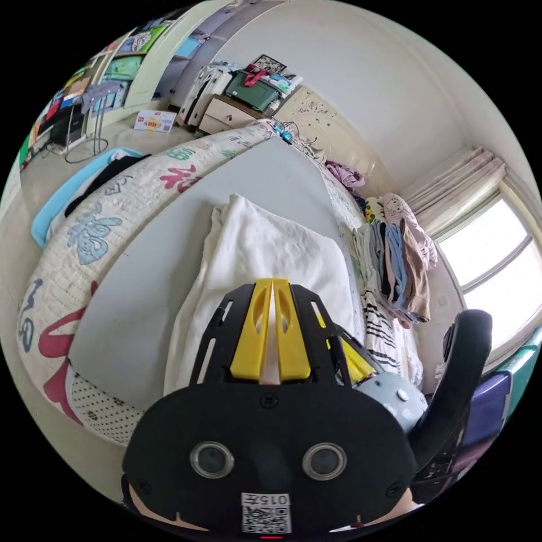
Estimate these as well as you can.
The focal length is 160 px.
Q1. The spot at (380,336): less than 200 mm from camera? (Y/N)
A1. N.

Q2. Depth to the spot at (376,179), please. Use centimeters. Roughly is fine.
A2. I'd estimate 172 cm.

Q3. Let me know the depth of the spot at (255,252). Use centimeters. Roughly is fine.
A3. Around 21 cm.

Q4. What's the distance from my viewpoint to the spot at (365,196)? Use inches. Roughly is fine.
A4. The depth is 73 in.

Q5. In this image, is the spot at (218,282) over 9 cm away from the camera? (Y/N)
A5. Y.

